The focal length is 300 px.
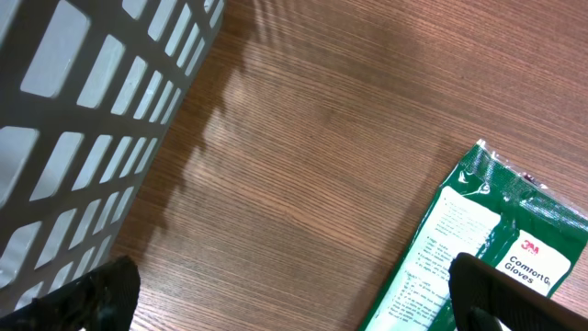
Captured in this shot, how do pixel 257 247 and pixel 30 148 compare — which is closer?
pixel 30 148

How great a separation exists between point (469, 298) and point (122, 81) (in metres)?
0.143

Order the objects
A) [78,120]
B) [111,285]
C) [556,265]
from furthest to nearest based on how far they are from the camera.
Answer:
[556,265]
[78,120]
[111,285]

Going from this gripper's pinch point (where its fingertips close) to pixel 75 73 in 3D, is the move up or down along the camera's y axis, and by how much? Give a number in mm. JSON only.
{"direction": "up", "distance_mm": 63}

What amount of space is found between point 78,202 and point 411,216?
0.235 meters

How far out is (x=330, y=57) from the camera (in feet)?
0.827

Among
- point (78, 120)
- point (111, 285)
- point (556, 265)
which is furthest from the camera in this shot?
point (556, 265)

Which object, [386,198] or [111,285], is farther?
[386,198]

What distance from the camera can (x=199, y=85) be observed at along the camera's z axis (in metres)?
0.249

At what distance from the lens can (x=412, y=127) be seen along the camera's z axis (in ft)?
0.838

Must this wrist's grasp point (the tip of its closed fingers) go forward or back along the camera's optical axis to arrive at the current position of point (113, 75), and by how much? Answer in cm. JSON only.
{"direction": "forward", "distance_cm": 1.8}

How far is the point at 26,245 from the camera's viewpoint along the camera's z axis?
4.42 inches

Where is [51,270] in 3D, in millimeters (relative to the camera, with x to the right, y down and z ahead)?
(-119, 51, 144)

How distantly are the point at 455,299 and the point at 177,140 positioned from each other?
0.226m

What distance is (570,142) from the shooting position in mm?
260

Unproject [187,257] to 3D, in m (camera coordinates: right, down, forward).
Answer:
(-0.090, 0.077, 0.249)

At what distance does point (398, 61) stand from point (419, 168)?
94 millimetres

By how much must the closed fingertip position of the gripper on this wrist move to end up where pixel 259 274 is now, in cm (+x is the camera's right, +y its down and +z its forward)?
(-2.9, 5.8, 15.7)

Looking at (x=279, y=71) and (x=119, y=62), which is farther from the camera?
(x=279, y=71)

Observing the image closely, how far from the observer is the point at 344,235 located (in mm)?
254

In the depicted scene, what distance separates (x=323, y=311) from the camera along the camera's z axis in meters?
0.254

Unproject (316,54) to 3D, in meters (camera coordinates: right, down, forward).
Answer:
(0.018, -0.094, 0.252)

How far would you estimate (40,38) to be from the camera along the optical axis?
75 millimetres

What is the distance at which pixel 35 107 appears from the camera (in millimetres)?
83

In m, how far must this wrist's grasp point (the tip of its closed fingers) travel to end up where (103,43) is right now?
0.098

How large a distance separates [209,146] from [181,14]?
119mm

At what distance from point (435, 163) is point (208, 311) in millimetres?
231
